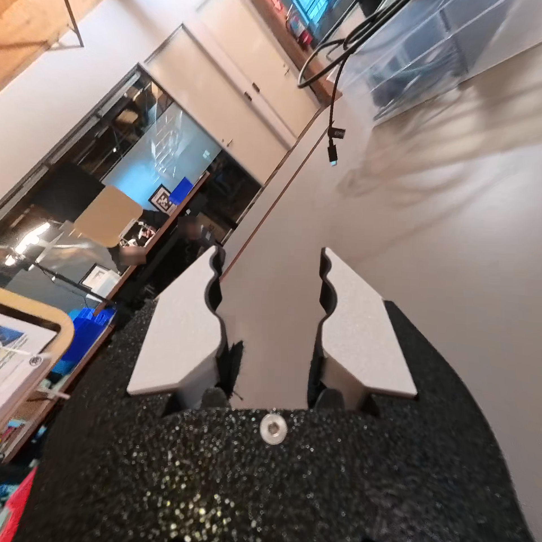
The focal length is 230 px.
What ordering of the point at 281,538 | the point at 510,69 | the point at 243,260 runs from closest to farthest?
the point at 281,538
the point at 510,69
the point at 243,260

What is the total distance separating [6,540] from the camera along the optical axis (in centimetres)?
19.7

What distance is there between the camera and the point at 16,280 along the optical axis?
9.477ft

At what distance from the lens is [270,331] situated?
0.250m

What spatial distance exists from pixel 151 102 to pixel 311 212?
168.19 inches

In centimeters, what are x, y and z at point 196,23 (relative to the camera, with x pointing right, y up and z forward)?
(-112.7, 375.8, 345.8)

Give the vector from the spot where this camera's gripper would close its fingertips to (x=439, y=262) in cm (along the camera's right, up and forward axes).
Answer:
(11.6, -0.9, 0.4)

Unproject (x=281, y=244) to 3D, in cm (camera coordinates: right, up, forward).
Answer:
(1.7, 4.3, 36.5)

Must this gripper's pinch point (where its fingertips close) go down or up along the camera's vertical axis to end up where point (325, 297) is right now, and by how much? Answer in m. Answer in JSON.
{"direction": "down", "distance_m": 0.027}

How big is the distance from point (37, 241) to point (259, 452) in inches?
69.36

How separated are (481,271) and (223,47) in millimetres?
5148

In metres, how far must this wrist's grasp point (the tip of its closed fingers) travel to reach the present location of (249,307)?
0.180

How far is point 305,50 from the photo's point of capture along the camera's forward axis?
2873 millimetres

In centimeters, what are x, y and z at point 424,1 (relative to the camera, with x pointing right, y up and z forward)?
(14.6, 25.7, 21.6)

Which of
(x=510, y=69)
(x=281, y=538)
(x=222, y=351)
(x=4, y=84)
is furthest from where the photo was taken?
(x=4, y=84)

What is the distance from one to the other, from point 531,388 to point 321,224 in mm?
242

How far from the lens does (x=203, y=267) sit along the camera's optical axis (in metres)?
0.110

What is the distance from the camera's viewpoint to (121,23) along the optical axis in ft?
10.010

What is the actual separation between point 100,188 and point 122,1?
366.6 centimetres

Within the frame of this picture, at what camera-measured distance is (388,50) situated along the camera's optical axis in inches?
10.46

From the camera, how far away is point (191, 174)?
3705 mm

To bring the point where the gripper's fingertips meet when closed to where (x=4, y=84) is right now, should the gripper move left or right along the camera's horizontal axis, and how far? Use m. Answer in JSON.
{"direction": "left", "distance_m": 3.042}

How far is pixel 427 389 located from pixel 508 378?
3.04 inches

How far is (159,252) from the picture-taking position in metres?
1.565

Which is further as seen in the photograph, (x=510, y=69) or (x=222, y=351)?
(x=510, y=69)

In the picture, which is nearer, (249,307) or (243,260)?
(249,307)
